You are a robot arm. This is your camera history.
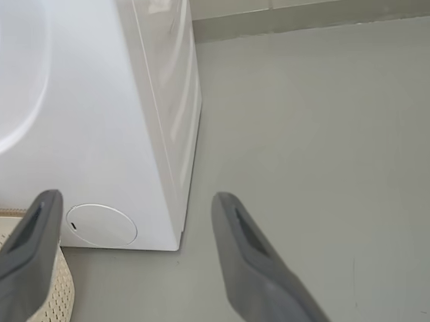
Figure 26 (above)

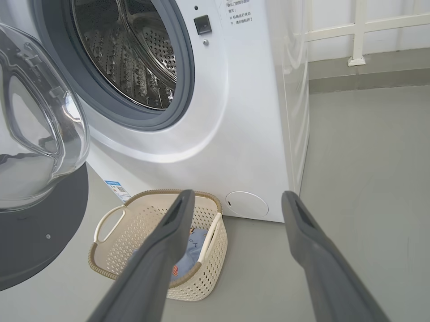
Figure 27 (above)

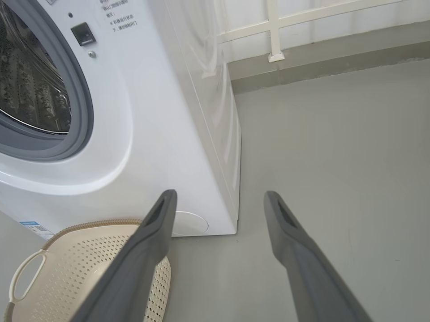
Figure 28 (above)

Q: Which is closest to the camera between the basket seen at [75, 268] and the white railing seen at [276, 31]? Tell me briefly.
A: The nearer one is the basket.
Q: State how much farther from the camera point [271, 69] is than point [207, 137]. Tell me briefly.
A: That's about 591 mm.
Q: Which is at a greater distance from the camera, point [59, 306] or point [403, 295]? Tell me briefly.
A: Point [59, 306] is further away.
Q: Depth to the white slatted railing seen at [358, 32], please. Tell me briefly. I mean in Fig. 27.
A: Estimated at 854 mm.
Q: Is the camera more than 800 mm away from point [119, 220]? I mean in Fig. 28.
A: No.
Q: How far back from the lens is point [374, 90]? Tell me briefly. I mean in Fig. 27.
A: The depth is 858 mm.
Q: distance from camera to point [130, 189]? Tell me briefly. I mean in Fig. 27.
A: 684 mm, roughly.
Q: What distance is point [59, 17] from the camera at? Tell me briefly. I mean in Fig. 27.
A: Close to 422 mm.
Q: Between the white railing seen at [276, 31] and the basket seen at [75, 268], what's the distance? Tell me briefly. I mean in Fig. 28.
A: Just about 1074 mm.
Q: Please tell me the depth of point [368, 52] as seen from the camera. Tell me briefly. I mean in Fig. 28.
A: 839 mm, roughly.
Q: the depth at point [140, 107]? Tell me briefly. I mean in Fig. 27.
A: 525 mm or so.
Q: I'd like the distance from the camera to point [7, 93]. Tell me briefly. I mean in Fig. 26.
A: About 399 mm from the camera.
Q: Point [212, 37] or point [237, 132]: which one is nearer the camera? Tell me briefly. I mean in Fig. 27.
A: Point [212, 37] is nearer.
